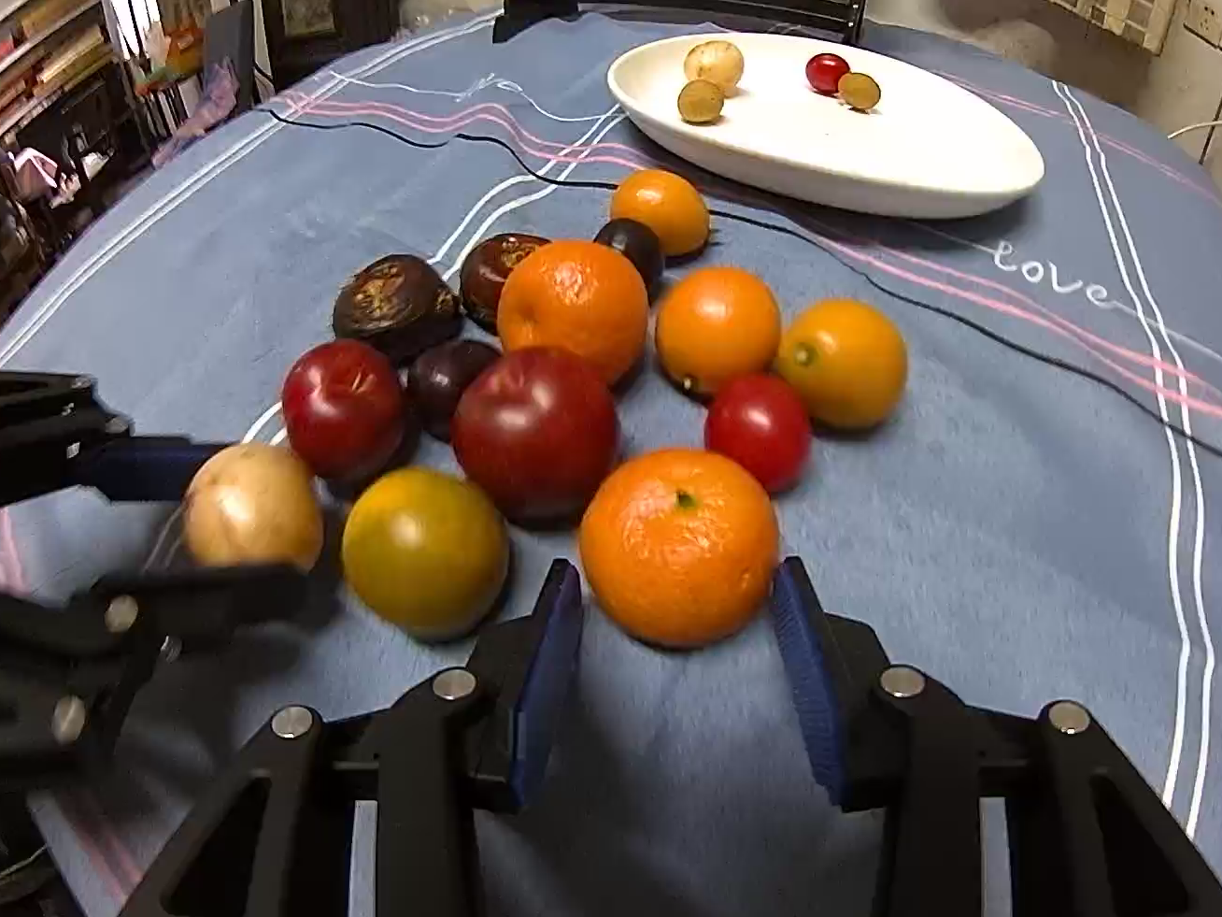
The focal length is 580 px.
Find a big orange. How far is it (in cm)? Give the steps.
Pixel: (680, 529)
Endpoints: (678, 449), (678, 647)
Size in pixels = 647 − 449 = 198 px
Actual size ≈ 4.2 cm
Distance from the camera = focal length × actual size ÷ size in pixels = 580 × 4.2 ÷ 198 = 12.3 cm
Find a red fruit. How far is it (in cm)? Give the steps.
Pixel: (759, 420)
Endpoints: (718, 395), (807, 457)
Size in pixels = √((807 − 718)² + (457 − 395)²) = 108 px
Actual size ≈ 2.8 cm
Distance from the camera = focal length × actual size ÷ size in pixels = 580 × 2.8 ÷ 108 = 15.0 cm
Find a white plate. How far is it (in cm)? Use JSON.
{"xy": [934, 153], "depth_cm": 29.3}
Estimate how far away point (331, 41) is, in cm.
112.1
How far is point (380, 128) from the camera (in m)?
0.302
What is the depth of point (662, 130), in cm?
23.2
